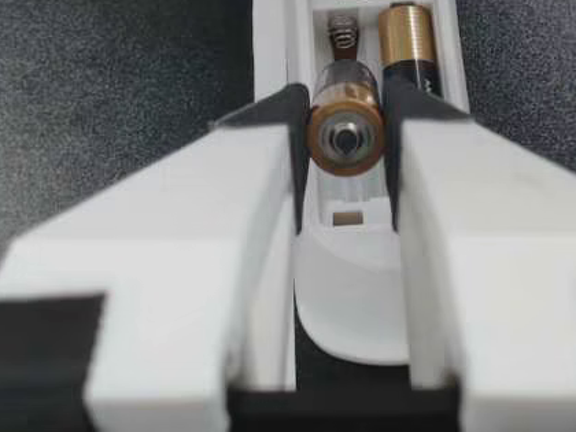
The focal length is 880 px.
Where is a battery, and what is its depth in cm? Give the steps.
Pixel: (406, 33)
Opposite edges: (382, 53), (435, 47)
Size in the image = √((435 − 382)² + (53 − 47)²) = 53 px
Actual size ≈ 1.3 cm
Depth = focal length × actual size ÷ size in the image = 880 × 1.3 ÷ 53 = 21.6 cm
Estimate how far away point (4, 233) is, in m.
0.22
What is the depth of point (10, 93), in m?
0.24
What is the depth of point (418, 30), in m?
0.22
